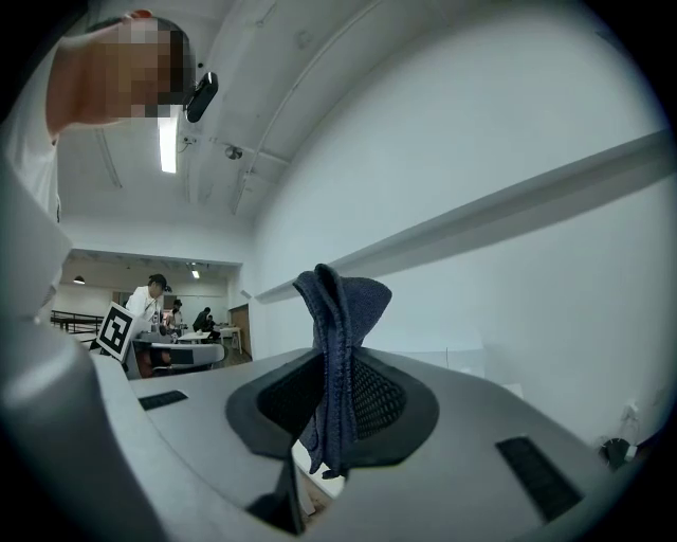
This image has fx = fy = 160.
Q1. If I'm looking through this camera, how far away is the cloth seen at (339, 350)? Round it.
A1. From the lens, the cloth seen at (339, 350) is about 9 centimeters away.

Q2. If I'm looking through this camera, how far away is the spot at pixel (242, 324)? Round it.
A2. From the lens, the spot at pixel (242, 324) is about 400 centimeters away.

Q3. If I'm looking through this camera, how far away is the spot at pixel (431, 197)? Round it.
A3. From the lens, the spot at pixel (431, 197) is about 63 centimeters away.

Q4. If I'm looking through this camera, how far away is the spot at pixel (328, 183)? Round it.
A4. From the lens, the spot at pixel (328, 183) is about 122 centimeters away.

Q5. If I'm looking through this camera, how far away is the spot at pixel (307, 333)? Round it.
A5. From the lens, the spot at pixel (307, 333) is about 159 centimeters away.

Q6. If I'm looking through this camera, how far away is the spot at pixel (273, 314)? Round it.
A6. From the lens, the spot at pixel (273, 314) is about 229 centimeters away.

